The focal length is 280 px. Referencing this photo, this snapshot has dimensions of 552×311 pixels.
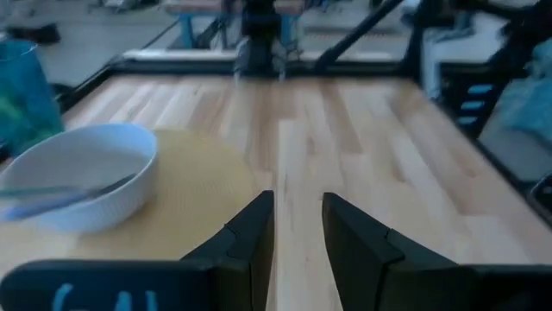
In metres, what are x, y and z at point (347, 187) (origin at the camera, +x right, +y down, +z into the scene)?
(0.096, 0.039, 0.389)

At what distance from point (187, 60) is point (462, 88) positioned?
75.8 cm

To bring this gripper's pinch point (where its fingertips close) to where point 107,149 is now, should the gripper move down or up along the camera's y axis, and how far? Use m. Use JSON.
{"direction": "up", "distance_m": 0.030}

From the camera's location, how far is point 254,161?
0.438 meters

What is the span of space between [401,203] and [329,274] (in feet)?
0.478

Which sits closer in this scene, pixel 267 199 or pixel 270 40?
pixel 267 199

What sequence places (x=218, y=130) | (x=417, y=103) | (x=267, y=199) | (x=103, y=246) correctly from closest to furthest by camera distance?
(x=267, y=199) → (x=103, y=246) → (x=218, y=130) → (x=417, y=103)

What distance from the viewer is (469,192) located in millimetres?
378

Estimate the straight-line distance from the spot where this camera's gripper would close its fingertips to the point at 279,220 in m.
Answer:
0.241

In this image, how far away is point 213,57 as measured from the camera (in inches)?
28.02

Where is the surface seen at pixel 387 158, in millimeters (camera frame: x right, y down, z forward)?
(173, 0, 440)

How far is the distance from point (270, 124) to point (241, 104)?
107mm

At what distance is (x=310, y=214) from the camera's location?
0.351 meters

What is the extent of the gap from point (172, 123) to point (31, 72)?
0.220 metres

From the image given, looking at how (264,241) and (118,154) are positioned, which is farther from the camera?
(118,154)

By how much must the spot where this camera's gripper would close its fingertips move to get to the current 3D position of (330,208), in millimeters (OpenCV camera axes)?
(7, -2, -17)

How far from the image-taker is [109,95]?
0.641 m

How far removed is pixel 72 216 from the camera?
0.249 m

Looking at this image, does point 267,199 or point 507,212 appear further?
point 507,212

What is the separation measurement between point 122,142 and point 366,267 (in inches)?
14.17

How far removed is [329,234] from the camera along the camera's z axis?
95 mm

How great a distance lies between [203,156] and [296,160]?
0.149 meters

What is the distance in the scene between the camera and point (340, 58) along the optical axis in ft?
2.317

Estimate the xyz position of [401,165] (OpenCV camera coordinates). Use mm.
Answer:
(189, 10, 426)

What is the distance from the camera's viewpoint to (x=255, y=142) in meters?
0.478

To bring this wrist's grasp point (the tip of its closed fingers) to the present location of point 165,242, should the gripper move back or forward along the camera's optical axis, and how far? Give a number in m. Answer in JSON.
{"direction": "forward", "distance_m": 0.209}

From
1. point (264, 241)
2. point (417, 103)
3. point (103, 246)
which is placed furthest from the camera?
point (417, 103)
